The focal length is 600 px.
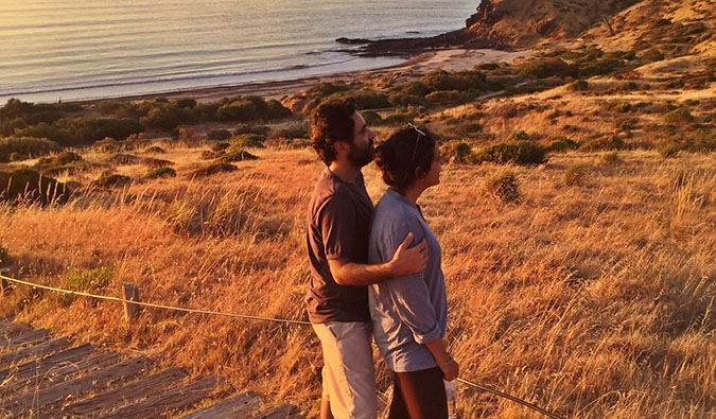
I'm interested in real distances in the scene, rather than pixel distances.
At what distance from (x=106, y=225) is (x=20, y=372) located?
13.9 ft

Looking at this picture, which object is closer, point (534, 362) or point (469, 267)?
point (534, 362)

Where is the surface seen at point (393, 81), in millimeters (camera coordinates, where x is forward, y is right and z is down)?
(52719, 3073, -11268)

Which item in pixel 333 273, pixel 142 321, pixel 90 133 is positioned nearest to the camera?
pixel 333 273

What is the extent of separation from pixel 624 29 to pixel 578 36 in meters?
5.39

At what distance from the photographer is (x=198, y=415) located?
13.1 ft

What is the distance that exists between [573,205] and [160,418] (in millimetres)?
7980

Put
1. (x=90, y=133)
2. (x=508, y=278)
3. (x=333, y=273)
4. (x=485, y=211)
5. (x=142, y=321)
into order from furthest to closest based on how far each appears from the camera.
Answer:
(x=90, y=133), (x=485, y=211), (x=508, y=278), (x=142, y=321), (x=333, y=273)

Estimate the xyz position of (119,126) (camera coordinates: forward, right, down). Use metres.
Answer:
(36.97, -14.69, -5.09)

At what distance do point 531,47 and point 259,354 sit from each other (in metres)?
76.4

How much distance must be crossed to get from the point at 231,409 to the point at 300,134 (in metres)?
29.5

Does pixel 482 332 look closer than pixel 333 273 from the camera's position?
No

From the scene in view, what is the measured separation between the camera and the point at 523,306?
226 inches

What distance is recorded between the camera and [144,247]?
8.08m

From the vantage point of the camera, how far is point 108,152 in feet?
90.7

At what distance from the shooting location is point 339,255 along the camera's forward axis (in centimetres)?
270

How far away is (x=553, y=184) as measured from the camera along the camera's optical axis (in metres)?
12.3

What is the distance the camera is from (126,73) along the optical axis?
59188 millimetres

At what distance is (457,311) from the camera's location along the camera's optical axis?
566 cm

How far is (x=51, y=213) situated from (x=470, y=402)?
303 inches

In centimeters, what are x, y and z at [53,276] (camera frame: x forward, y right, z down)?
(708, -359, 79)

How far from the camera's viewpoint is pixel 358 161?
2818mm

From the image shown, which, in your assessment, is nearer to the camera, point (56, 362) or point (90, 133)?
point (56, 362)
